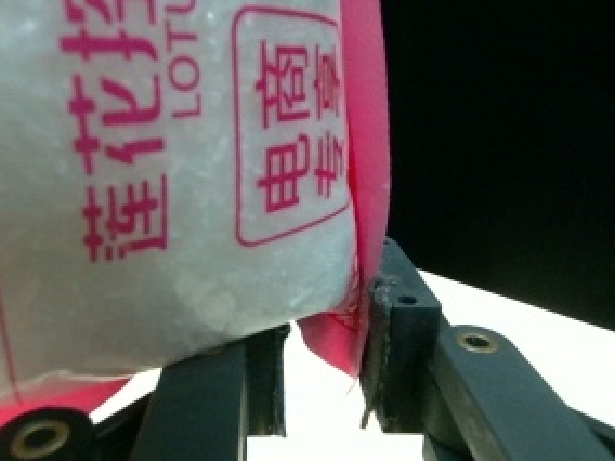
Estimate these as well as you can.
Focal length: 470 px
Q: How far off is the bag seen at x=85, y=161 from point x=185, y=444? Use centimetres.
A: 3.5 cm
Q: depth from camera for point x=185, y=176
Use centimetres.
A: 6.0 cm
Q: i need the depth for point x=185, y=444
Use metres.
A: 0.053 m
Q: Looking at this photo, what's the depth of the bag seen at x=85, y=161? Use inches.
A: 2.1 in
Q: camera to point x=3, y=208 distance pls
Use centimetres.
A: 5.1 cm
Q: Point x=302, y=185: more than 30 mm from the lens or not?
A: yes
